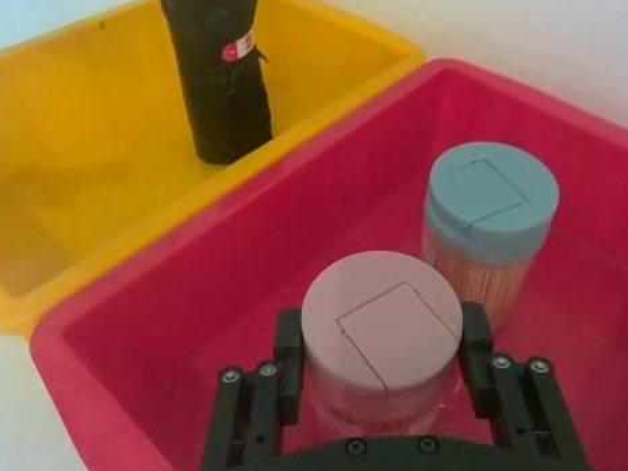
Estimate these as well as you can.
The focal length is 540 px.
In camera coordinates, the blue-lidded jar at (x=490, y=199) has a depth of 19 cm.
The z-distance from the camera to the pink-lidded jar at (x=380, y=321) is 16 cm.
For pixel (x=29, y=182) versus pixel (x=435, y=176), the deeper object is pixel (x=29, y=182).
